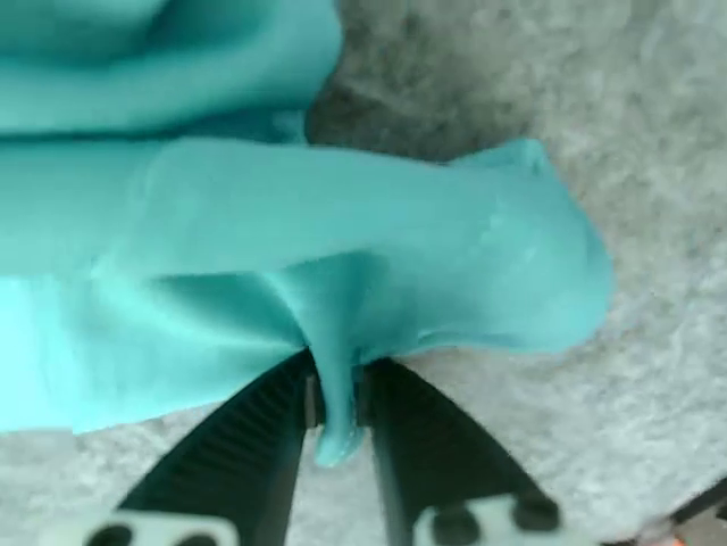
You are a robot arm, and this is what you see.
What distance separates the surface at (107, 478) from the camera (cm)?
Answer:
It's roughly 14.3 centimetres from the lens.
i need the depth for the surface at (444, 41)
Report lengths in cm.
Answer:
That's 8.4 centimetres.
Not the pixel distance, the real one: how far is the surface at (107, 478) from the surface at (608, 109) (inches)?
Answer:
Estimated: 6.0 inches.
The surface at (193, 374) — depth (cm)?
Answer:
About 11.8 centimetres from the camera.
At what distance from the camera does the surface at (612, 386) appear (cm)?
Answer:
It's roughly 13.8 centimetres from the lens.
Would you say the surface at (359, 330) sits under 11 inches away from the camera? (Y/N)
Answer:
Y
